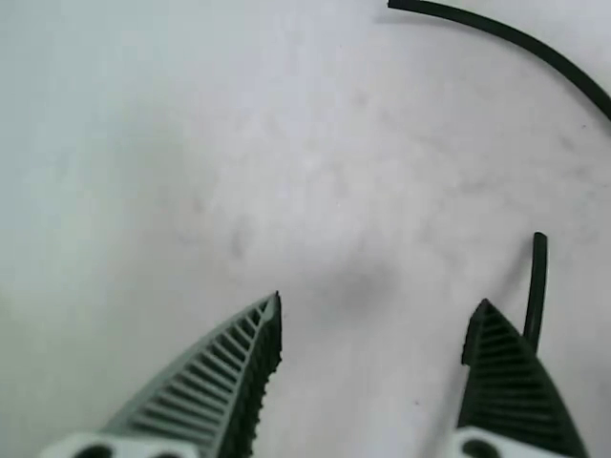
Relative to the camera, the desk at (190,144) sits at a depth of 21 cm.
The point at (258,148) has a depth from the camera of 20 cm.
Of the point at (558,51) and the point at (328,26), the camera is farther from the point at (328,26).
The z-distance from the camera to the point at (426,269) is 17 cm.
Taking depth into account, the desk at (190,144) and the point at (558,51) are 16 cm apart.
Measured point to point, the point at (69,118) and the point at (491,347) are 22 cm apart.
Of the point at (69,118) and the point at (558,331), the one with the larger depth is the point at (69,118).
